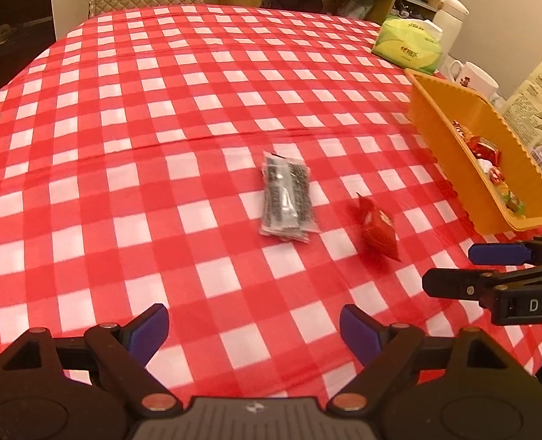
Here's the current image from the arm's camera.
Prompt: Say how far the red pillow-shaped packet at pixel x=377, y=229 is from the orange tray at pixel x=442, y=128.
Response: ~21 cm

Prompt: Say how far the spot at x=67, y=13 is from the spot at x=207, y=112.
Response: ~122 cm

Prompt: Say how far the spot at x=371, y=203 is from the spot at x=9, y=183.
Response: ~34 cm

